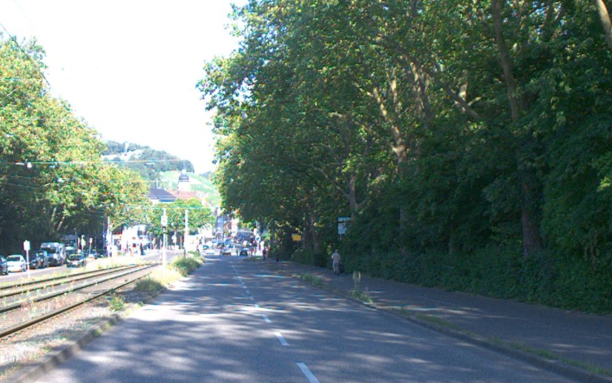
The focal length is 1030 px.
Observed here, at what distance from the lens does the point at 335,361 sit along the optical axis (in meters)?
15.8

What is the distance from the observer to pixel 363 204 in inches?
3007

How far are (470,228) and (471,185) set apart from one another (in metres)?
1.90

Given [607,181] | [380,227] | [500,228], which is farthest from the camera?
[380,227]

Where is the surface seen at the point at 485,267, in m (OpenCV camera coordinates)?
(6.25, 2.54, 36.67)

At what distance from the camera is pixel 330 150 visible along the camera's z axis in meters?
78.7

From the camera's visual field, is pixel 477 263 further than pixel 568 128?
Yes

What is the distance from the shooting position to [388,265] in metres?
55.1

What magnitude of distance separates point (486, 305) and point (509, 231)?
5183mm

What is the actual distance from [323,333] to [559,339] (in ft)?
16.7

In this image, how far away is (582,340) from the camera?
59.5 feet

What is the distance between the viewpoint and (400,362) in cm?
1585

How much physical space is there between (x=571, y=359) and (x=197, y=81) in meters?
40.0

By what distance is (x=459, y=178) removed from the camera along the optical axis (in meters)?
36.2

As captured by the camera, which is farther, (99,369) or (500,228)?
(500,228)

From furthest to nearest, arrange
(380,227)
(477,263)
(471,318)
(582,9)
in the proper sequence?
(380,227) → (477,263) → (471,318) → (582,9)

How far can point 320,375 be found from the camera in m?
13.7

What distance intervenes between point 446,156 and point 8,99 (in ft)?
164

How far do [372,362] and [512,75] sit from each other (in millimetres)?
17695

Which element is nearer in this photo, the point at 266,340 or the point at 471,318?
the point at 266,340

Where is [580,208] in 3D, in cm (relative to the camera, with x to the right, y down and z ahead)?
(636, 41, 2466)

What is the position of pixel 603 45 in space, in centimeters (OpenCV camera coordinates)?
(673, -315, 2428)

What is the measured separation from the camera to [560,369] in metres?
14.6
